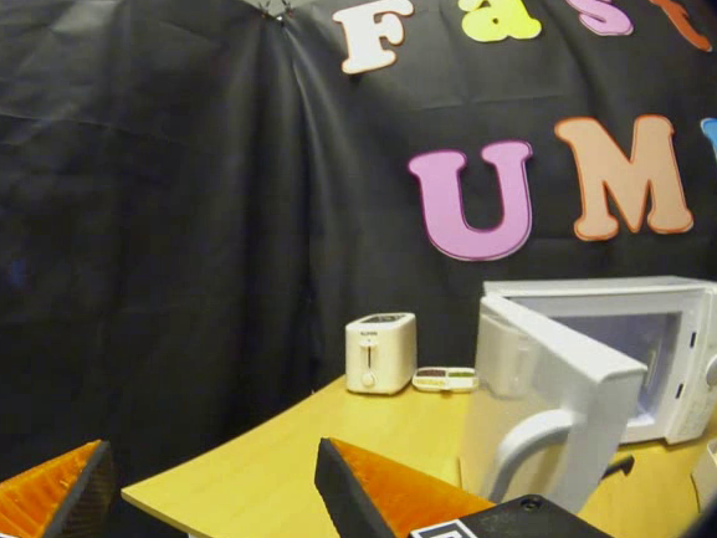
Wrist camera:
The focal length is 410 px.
What distance is the toaster at column 380, row 353 from the camera at? A rough figure will do.
Answer: Approx. 802 mm
What's the range from the camera to the point at column 287, row 54? A rough figure will do.
Answer: Approx. 1162 mm
How far back from the lens is the point at column 334, row 51? A rough figure will do.
Answer: Approx. 1109 mm
what depth is the point at column 356, row 346 at
A rough figure will do.
Answer: Approx. 820 mm
How far is the point at column 439, row 141 from where the picture was taken? A rough figure will do.
Answer: Approx. 963 mm
Estimate the camera's range to the point at column 467, row 87. A rough figure will do.
Answer: Approx. 918 mm
Roughly how far is the point at column 66, row 486 from the toaster at column 380, row 353 in the actual scene? A rough figure will do.
Answer: Approx. 745 mm
